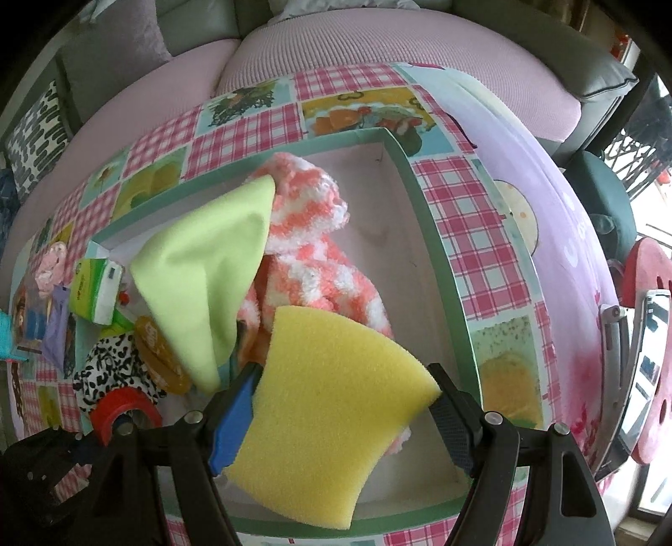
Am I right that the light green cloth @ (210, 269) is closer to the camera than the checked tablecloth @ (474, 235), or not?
Yes.

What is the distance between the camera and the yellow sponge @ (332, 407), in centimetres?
9.6 centimetres from the camera.

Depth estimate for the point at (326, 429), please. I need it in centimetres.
Approximately 9.5 centimetres.

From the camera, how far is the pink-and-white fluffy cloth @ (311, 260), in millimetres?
124 millimetres or so.

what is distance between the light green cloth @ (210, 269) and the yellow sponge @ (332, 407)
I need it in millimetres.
About 76 millimetres, straight-line.

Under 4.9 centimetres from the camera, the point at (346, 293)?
No.

